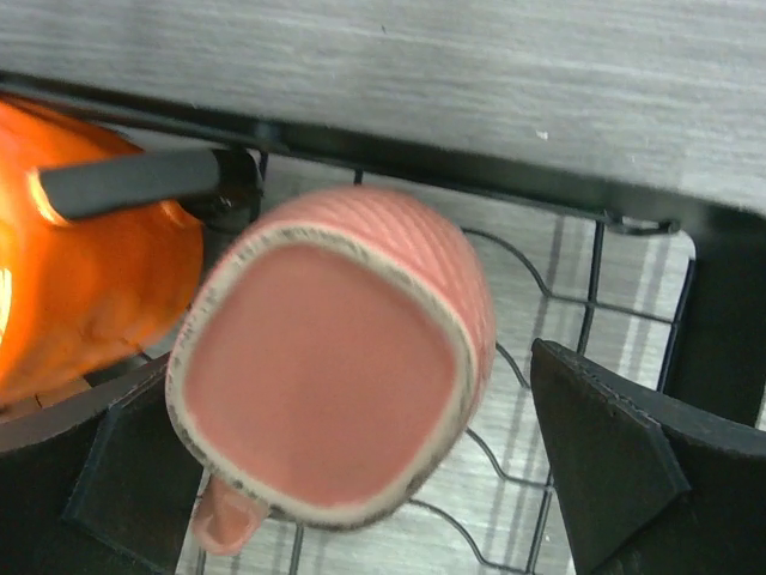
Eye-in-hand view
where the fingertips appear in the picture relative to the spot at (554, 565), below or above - above
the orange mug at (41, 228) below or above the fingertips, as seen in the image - above
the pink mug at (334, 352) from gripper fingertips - 6.8 cm
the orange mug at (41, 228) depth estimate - 11.5 cm
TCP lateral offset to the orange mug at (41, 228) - left 7.5 cm
